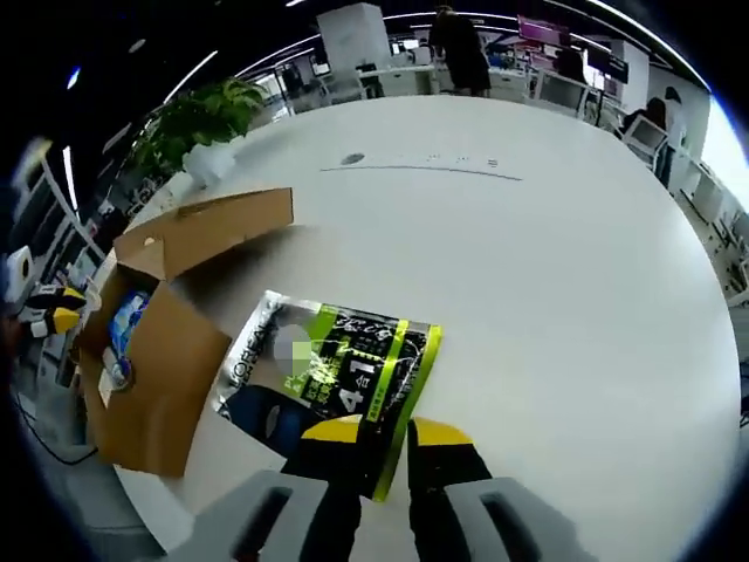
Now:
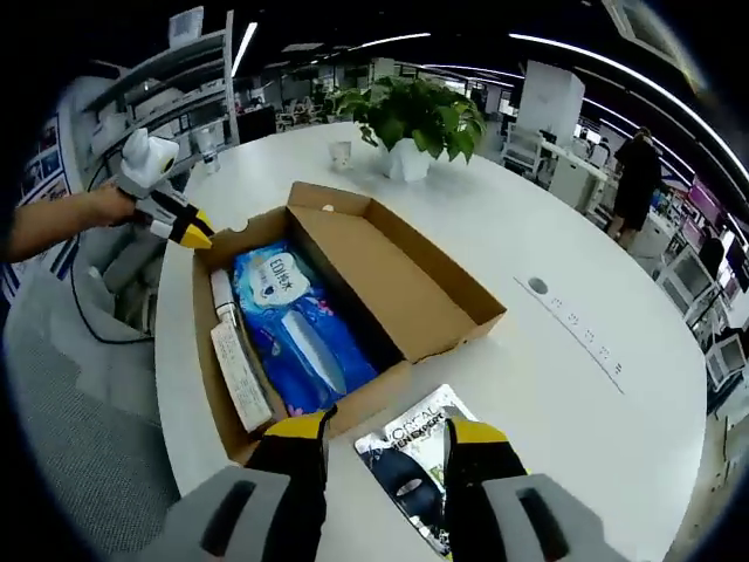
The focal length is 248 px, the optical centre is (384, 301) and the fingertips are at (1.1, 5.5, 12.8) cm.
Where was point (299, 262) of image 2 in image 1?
[145, 298]
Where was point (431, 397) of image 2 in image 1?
[258, 314]
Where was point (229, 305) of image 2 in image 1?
[115, 366]
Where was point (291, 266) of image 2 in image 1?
[141, 305]
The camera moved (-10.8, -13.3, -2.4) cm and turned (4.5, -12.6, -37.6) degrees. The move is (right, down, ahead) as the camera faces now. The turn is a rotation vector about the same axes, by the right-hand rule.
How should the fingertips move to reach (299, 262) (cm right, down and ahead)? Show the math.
In image 1: (145, 298)
Lens distortion: too large to triangulate
Estimated depth ~ 32.1 cm
Right of the camera ~ -11.7 cm
Down from the camera ~ -5.2 cm
From the fingertips = (right, down, depth) - fingertips = (-11.7, -5.2, 32.1) - (1.1, 5.5, 12.8) = (-12.8, -10.7, 19.3) cm
Between the fingers? no
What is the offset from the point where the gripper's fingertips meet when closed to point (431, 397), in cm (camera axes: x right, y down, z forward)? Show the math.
In image 1: (258, 314)
Lens distortion: too large to triangulate
Estimated depth ~ 24.7 cm
Right of the camera ~ 5.0 cm
Down from the camera ~ 10.3 cm
From the fingertips = (right, down, depth) - fingertips = (5.0, 10.3, 24.7) - (1.1, 5.5, 12.8) = (3.9, 4.8, 11.9) cm
Between the fingers? no
